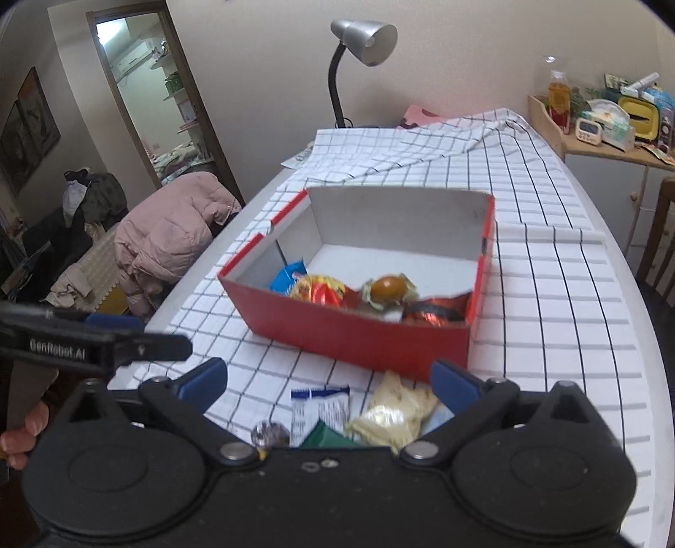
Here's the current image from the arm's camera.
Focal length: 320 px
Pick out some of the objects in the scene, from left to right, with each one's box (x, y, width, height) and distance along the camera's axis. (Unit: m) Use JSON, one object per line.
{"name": "pink puffer jacket", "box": [115, 172, 126, 144], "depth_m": 1.012}
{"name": "red cardboard box", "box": [219, 186, 275, 195], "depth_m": 0.419}
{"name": "purple wrapped candy", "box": [251, 421, 39, 29], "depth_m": 0.275}
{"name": "blue snack packet", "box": [270, 260, 37, 35], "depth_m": 0.419}
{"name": "white and blue packet", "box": [290, 386, 60, 61], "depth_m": 0.298}
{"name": "green snack packet", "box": [299, 420, 63, 29], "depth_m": 0.265}
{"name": "silver desk lamp", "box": [328, 19, 70, 109], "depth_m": 0.607}
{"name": "beige snack packet", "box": [345, 371, 93, 80], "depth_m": 0.257}
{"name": "brown wrapped snack", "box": [361, 274, 56, 37], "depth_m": 0.382}
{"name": "brown wrapped snack", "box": [401, 292, 71, 35], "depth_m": 0.293}

